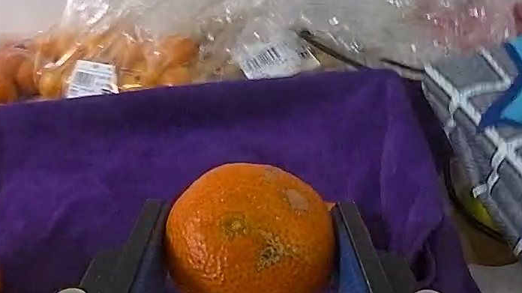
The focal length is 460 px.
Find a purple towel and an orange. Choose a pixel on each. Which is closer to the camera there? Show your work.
Purple towel: at (46, 186), depth ≈ 31.0 cm
Orange: at (250, 243), depth ≈ 9.7 cm
Compare the depths: 9.7 < 31.0
Answer: orange
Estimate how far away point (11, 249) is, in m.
0.264
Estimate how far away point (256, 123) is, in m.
0.312
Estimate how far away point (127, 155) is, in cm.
32.2
